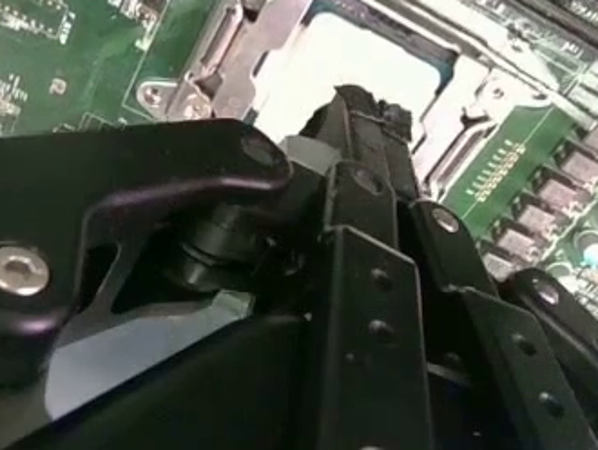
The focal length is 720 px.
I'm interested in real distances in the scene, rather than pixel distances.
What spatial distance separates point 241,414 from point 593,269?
187mm

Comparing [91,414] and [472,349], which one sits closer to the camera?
[91,414]

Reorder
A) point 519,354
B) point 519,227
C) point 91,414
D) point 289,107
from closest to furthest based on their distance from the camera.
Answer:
point 91,414, point 519,354, point 289,107, point 519,227

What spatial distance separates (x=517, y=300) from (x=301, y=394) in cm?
5.3

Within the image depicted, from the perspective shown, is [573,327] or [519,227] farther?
[519,227]

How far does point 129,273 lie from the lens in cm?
10.4

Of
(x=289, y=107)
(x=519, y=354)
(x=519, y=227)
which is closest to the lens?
(x=519, y=354)

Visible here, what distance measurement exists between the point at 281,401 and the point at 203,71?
0.134m

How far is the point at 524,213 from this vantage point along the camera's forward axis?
214 mm

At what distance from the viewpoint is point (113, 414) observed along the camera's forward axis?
0.219ft

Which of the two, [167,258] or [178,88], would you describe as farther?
[178,88]

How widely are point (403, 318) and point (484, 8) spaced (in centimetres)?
12.2

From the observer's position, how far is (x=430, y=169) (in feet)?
0.682

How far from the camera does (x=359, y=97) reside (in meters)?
0.150

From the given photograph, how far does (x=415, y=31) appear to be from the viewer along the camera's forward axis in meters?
0.184

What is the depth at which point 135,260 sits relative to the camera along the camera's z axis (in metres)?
0.099

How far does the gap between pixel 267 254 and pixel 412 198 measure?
0.103 feet

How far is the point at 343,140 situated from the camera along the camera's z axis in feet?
0.440

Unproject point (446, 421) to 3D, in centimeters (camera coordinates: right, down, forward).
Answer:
(1.7, 2.3, 8.5)

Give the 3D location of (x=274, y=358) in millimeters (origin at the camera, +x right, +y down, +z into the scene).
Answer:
(-3, 15, 82)

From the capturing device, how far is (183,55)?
198 millimetres

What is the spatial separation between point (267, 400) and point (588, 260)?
0.557 feet

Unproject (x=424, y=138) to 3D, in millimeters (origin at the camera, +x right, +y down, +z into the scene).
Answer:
(35, -24, 201)
